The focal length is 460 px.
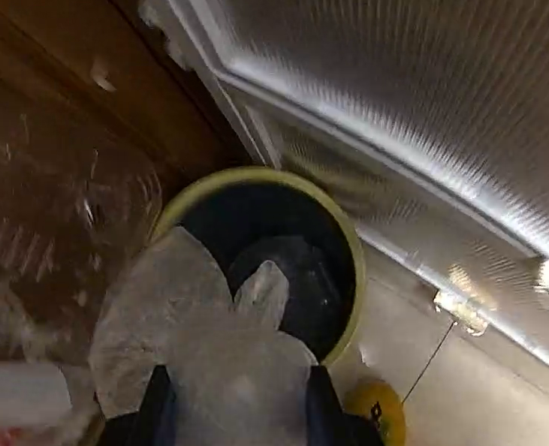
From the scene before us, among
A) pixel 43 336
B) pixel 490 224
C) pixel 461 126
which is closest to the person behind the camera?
pixel 461 126

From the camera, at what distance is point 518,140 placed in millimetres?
176

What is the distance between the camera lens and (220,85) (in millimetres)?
310

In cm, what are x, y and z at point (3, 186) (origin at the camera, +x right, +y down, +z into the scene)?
(-17.4, -2.6, 26.0)

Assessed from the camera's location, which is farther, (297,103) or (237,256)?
(237,256)

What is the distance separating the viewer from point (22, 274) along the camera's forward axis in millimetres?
321

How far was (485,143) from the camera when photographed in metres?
0.199

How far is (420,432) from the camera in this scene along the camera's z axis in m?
0.608

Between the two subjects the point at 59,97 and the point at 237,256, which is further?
the point at 237,256

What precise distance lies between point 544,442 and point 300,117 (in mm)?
649

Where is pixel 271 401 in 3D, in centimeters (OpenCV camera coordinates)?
(0.0, 4.4, 10.8)

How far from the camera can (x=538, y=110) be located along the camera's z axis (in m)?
0.148

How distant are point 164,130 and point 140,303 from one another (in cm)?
28.6

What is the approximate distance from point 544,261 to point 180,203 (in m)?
0.356

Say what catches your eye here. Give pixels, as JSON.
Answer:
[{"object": "crumpled clear plastic bag", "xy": [230, 381]}]

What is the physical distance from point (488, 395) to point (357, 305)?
1.133ft

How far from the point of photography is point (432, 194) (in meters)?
0.265

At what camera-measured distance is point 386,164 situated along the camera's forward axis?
0.268m
